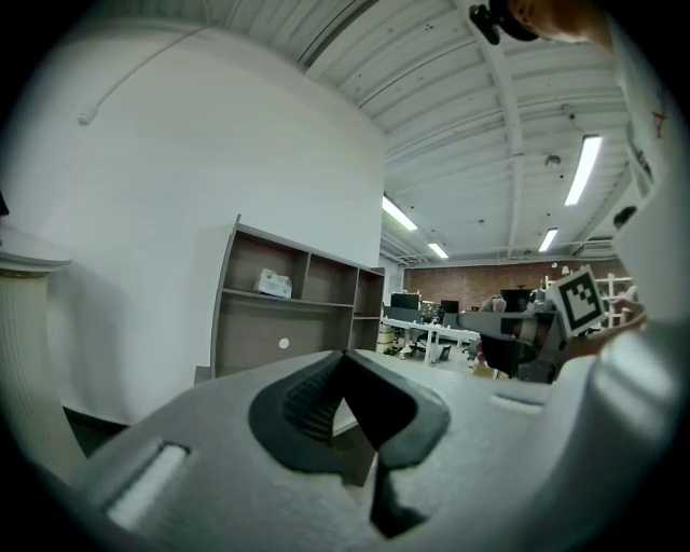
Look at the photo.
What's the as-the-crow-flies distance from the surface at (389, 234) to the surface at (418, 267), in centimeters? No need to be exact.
I get 190 cm.

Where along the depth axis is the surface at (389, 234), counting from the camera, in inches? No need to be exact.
It's 154 in away.

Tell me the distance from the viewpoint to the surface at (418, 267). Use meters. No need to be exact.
That's 5.07 m.

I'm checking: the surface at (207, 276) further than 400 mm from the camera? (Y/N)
Y.

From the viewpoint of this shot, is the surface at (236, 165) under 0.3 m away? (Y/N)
N.

